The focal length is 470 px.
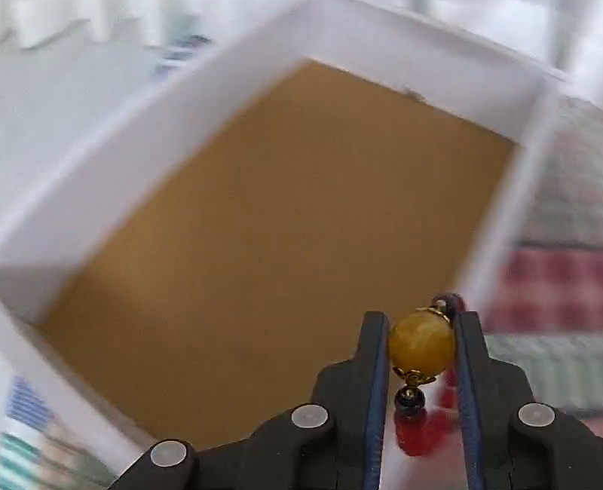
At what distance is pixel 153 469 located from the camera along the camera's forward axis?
0.239 feet

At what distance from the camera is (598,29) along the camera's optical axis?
436 millimetres

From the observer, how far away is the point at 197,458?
79 millimetres

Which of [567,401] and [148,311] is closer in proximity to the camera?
[567,401]

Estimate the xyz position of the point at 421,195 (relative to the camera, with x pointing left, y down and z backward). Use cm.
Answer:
(-11.1, -4.6, -42.1)

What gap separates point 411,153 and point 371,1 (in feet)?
0.58

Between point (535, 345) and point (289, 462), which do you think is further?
point (535, 345)

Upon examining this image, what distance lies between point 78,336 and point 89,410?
0.490 feet

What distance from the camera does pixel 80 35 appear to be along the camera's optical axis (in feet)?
2.10

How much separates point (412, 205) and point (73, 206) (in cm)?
29.9

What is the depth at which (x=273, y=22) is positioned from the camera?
0.46 meters

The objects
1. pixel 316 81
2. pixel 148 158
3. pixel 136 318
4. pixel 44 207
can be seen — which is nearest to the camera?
pixel 44 207

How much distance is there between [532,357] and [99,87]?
23.20 inches

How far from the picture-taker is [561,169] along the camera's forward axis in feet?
1.45

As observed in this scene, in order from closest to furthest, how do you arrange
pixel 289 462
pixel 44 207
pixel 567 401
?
1. pixel 289 462
2. pixel 567 401
3. pixel 44 207

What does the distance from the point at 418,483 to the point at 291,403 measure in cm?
10.3

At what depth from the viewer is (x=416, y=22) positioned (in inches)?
17.24

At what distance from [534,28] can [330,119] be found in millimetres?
309

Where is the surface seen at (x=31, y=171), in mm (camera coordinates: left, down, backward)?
(321, -74, -473)

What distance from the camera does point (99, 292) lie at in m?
0.37

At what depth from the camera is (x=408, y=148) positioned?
458mm

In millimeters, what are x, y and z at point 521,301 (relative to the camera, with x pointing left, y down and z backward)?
(-180, 50, -356)

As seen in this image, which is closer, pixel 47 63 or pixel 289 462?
pixel 289 462
